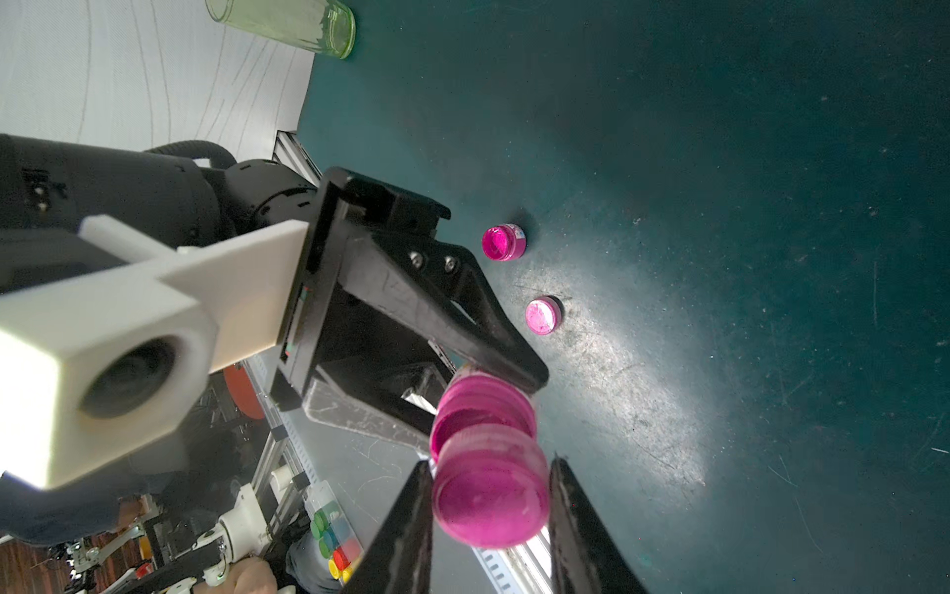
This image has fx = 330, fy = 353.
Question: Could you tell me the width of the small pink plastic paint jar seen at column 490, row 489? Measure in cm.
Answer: 3 cm

